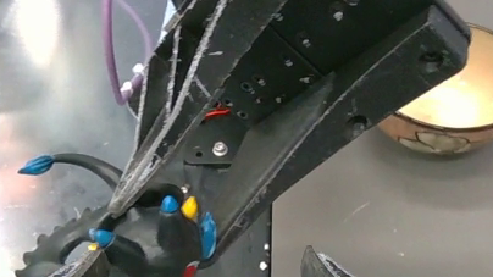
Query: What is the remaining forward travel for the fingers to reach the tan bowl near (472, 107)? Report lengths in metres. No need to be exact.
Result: 0.24
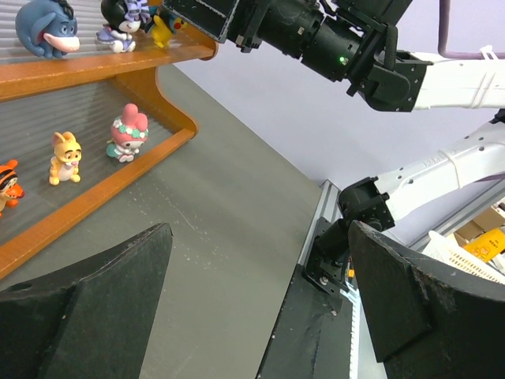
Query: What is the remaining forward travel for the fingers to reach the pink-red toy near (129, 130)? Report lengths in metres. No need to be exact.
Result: 0.21
